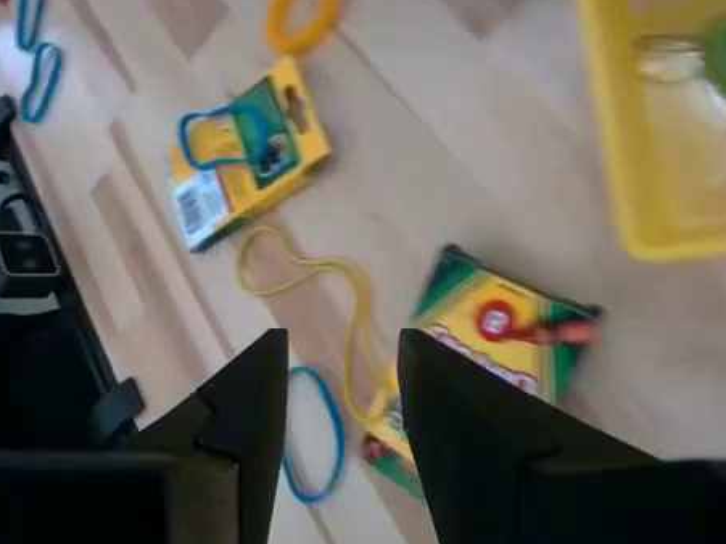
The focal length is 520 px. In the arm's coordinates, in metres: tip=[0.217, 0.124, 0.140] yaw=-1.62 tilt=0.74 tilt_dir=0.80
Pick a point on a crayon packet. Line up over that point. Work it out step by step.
Crayon packet: pixel (454, 316)
Spot straight below the gripper: (500, 330)
Offset right in the image ~ -0.019 m
Offset up in the image ~ 0.006 m
Image right, in the arm's axes = (cos(yaw), sin(yaw)) = (cos(-1.62), sin(-1.62)) = (-0.049, -0.999)
Image up, in the arm's axes = (-sin(yaw), cos(yaw)) = (0.999, -0.049)
Move = offset right * image right + offset up * image up = -0.019 * (-0.049, -0.999) + 0.006 * (0.999, -0.049) = (0.007, 0.019) m
Target = tip + move = (0.217, 0.124) + (0.007, 0.019) = (0.224, 0.143) m
Length of the move = sqrt(0.007**2 + 0.019**2) = 0.02025 m
Lined up to begin with (within 0.02 m)? 0.02025 >= 0.02, so no
